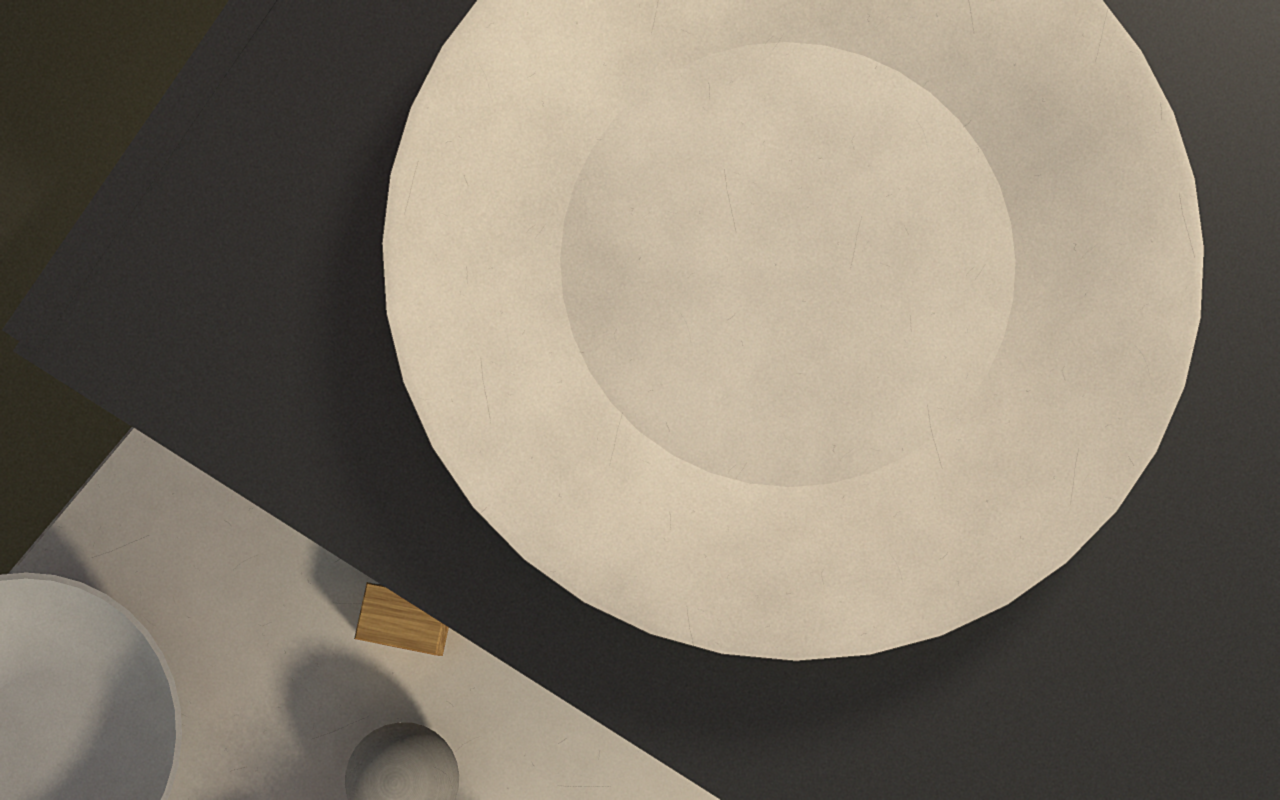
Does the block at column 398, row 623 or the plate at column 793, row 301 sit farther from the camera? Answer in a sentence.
In terms of distance to the camera, between the block at column 398, row 623 and the plate at column 793, row 301 the larger belongs to the block.
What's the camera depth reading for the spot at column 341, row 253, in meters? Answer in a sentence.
The range from the camera to the spot at column 341, row 253 is 0.536 m.
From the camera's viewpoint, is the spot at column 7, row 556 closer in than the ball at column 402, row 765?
no
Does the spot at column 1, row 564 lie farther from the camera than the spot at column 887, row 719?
yes
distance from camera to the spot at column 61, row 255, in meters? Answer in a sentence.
From the viewpoint of this photo, the spot at column 61, row 255 is 0.536 m away.
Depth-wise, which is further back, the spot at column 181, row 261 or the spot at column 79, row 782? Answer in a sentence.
As for the spot at column 181, row 261 and the spot at column 79, row 782, the farther away is the spot at column 79, row 782.
